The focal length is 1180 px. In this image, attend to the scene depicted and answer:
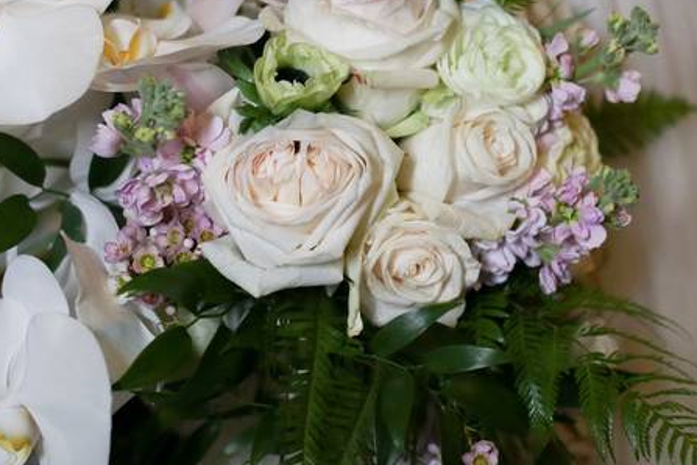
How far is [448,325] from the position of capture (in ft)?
2.35

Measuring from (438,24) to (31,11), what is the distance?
9.5 inches

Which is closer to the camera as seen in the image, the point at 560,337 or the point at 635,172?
the point at 560,337

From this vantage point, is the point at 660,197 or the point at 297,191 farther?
the point at 660,197

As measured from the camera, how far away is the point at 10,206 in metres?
0.76

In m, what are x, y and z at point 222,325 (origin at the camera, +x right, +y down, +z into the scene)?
(-0.08, 0.06, 0.75)

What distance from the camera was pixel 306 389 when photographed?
26.8 inches

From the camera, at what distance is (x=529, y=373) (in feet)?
2.22

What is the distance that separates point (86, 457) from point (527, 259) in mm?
280

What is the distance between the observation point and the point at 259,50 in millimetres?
772

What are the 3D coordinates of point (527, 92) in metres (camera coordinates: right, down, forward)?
(0.11, -0.08, 0.70)

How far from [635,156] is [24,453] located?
61cm

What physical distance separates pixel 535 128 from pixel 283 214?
0.57 feet

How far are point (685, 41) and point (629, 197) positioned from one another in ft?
1.55

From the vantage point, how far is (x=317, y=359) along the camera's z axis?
690mm

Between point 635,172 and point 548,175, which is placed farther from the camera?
point 635,172

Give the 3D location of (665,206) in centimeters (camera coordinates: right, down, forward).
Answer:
(29, -2, 108)

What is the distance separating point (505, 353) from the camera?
68cm

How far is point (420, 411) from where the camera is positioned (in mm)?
759

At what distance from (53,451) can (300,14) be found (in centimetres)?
29

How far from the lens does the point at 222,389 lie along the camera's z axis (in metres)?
0.72
